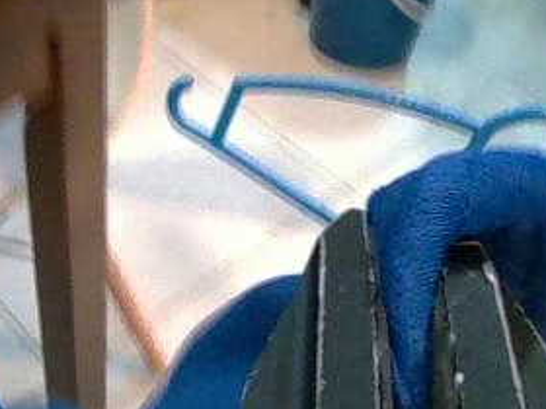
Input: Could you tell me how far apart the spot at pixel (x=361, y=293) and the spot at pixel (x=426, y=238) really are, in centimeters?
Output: 1.1
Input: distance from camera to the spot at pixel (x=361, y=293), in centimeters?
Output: 8.4
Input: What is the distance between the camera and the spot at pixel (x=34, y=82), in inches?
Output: 20.4
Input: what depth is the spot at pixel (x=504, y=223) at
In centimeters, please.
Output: 9.7
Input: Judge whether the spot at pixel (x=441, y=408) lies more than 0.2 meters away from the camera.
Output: No.
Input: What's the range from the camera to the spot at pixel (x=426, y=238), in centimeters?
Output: 8.8
